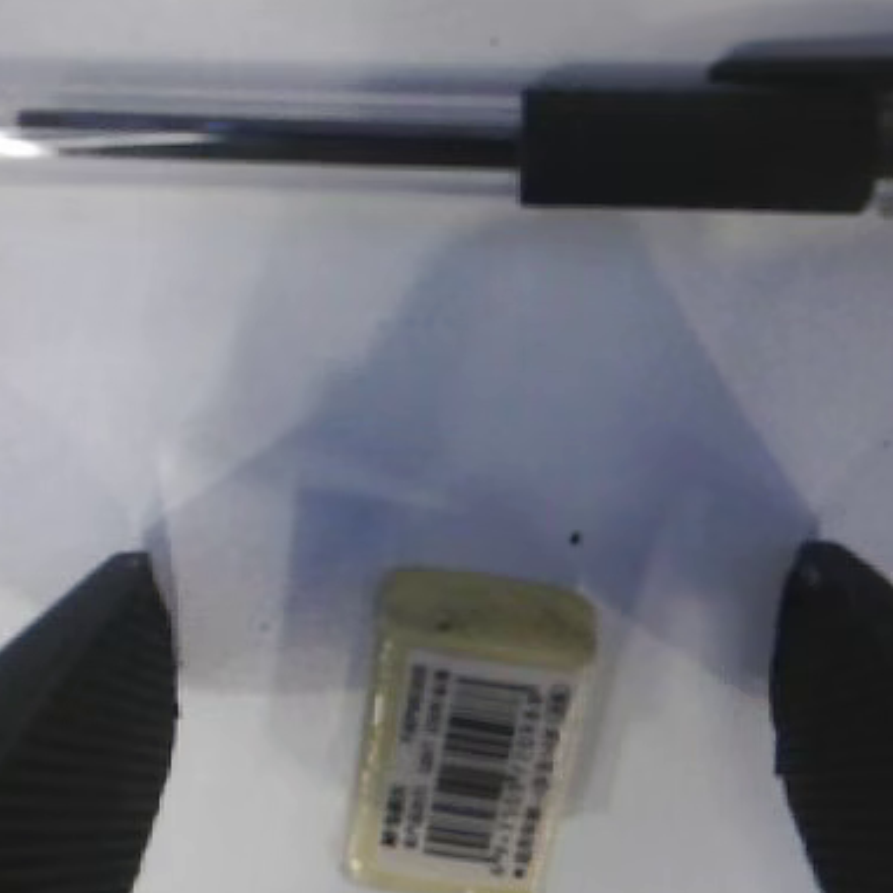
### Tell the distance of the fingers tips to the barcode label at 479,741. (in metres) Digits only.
0.016

